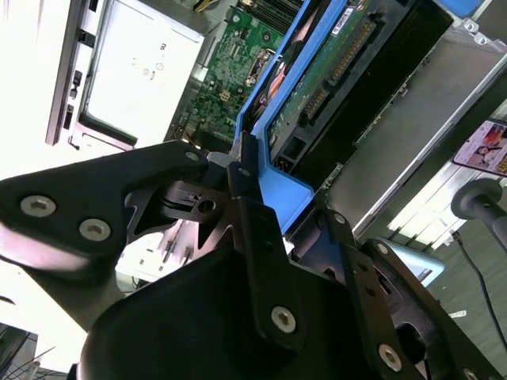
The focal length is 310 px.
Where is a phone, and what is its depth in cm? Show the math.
Position in the image: (483, 152)
Edges: (479, 170), (492, 119)
Apparent size = √((492 - 479)² + (170 - 119)²) = 53 px
Physical size ≈ 8.2 cm
Distance from the camera = focal length · physical size / apparent size = 310 · 8.2 / 53 = 48.0 cm
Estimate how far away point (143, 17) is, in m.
0.254
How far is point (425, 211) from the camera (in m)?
0.551
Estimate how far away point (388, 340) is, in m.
0.074
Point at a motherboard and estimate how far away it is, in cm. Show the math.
Position in the image: (249, 43)
Edges: (206, 130), (259, 21)
Apparent size = √((259 - 206)² + (130 - 21)²) = 121 px
Physical size ≈ 15.8 cm
Distance from the camera = focal length · physical size / apparent size = 310 · 15.8 / 121 = 40.5 cm
